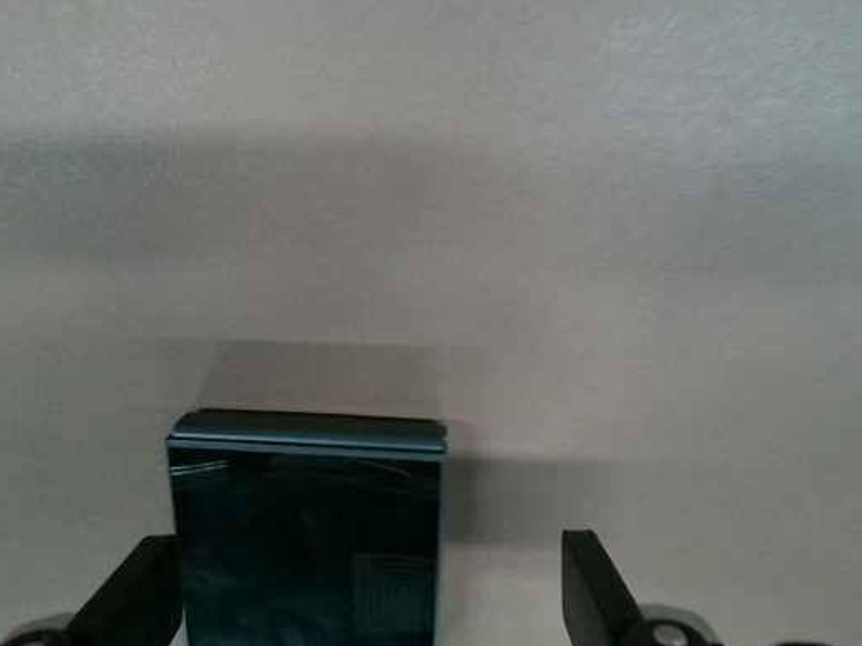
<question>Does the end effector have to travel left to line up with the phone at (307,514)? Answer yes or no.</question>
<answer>Yes</answer>
